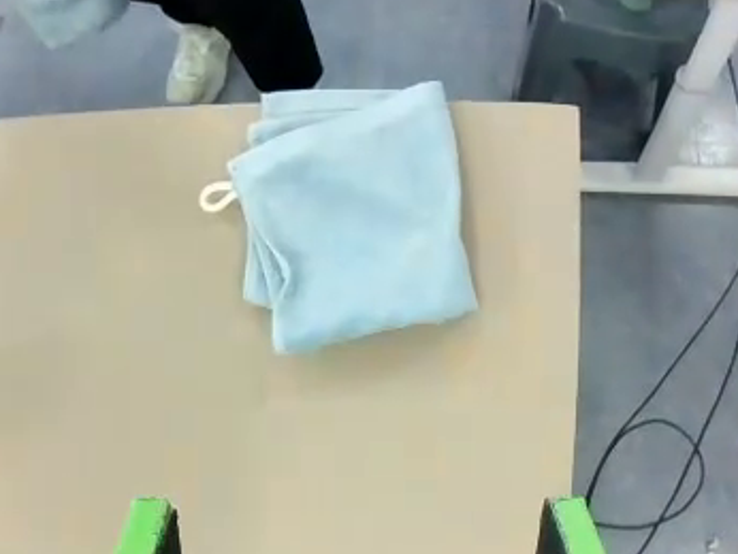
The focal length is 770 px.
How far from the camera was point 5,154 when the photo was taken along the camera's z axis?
67.2cm

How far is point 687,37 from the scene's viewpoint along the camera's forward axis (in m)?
1.072

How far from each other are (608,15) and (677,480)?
836 mm

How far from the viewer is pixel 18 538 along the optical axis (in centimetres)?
59.0

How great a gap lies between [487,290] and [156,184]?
289mm

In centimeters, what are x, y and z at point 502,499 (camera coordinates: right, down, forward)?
(9.8, 16.0, 53.9)

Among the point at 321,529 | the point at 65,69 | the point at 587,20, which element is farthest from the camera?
the point at 65,69

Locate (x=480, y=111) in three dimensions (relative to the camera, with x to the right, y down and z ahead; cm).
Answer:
(9.0, -13.3, 60.8)

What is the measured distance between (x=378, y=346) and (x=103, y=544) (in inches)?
10.92

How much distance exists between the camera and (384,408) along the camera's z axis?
1.860 ft

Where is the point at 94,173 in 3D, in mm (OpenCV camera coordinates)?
(-241, -93, 650)

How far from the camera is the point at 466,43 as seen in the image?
1583 mm

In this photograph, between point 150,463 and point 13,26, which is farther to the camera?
point 13,26

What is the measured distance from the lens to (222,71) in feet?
5.209

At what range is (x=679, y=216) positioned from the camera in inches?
56.62

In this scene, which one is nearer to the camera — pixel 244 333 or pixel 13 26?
pixel 244 333

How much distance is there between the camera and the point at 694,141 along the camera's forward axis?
146.2 centimetres

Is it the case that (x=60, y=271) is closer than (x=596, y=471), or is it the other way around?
(x=60, y=271)

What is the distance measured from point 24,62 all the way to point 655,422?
1.670 meters

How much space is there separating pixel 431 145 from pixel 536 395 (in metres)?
0.201

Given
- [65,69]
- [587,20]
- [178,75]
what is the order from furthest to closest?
[65,69], [178,75], [587,20]

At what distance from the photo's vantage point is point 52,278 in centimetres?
63.5

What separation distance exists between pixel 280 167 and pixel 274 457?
8.73 inches
